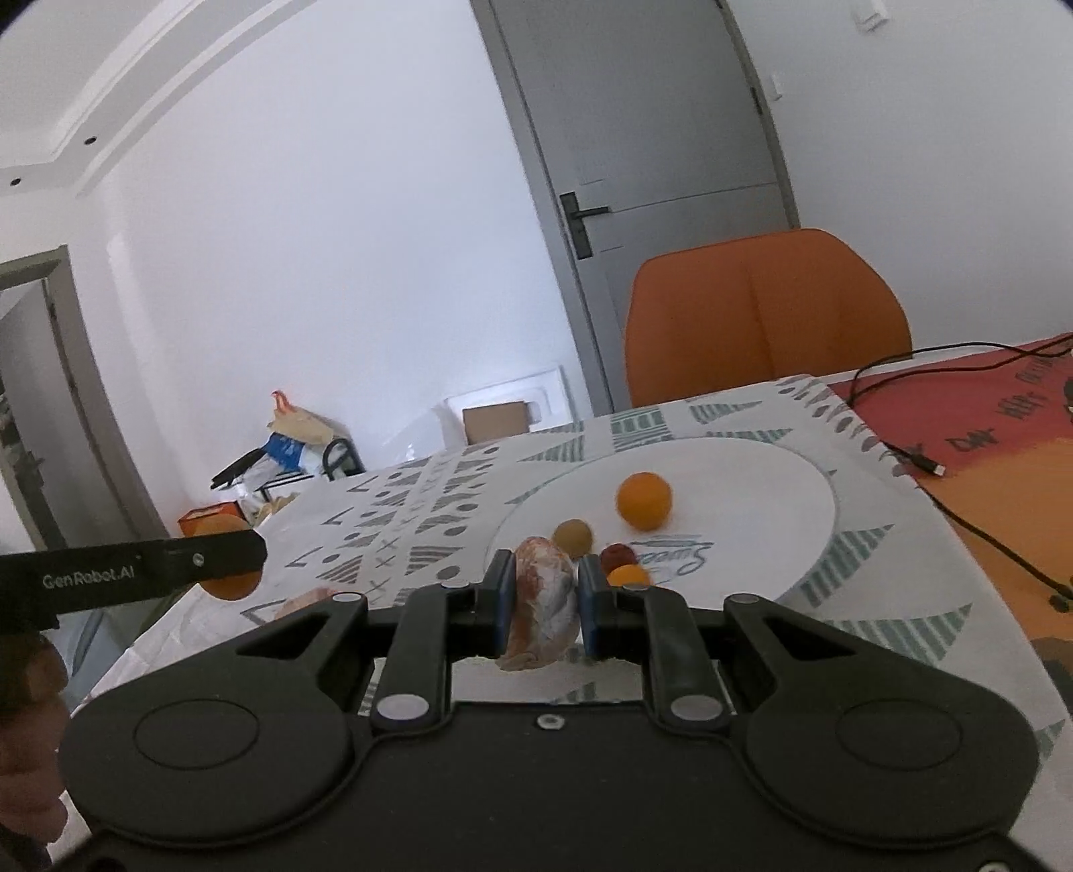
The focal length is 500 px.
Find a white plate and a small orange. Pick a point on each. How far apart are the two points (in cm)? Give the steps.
White plate: pixel (750, 522), depth ≈ 29.2 cm
Small orange: pixel (642, 501), depth ≈ 32.1 cm
Gap in the image plane ≈ 6.6 cm
Depth gap = 32.1 − 29.2 = 2.9 cm
Straight-line distance = √(gap in the image plane² + depth gap²) = √(6.6² + 2.9²) = 7.2 cm
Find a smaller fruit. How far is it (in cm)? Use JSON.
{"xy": [571, 534], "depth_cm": 31.6}
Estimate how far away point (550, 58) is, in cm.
136.6
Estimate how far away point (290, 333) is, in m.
1.87
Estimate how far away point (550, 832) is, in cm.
3.7
